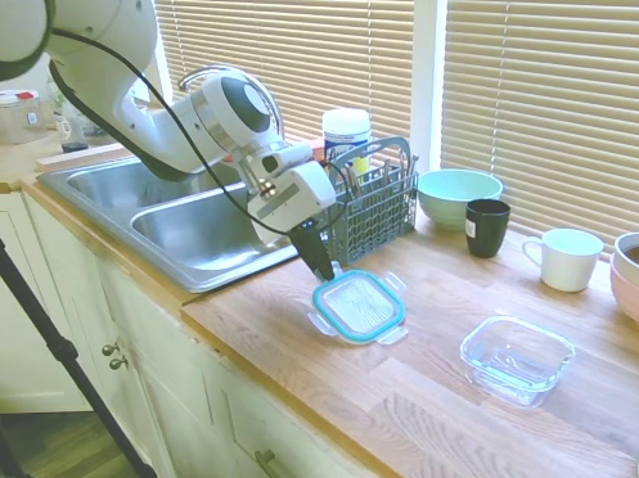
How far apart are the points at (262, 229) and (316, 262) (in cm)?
12.5
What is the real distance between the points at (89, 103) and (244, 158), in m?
0.248
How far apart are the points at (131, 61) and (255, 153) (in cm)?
27.4
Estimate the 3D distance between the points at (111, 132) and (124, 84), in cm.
10.2
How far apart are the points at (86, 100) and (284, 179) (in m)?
0.274
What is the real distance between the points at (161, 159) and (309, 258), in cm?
26.0
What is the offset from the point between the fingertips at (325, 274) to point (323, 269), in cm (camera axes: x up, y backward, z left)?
0.8, 1.3, 0.3
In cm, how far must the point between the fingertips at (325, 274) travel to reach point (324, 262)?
2.1
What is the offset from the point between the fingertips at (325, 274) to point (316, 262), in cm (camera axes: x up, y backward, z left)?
1.9, 1.7, 1.3
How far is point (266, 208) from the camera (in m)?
0.823
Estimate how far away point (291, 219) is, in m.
0.784
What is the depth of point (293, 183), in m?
0.744
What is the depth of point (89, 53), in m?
0.452
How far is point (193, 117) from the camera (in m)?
0.660
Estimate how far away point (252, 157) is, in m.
0.753
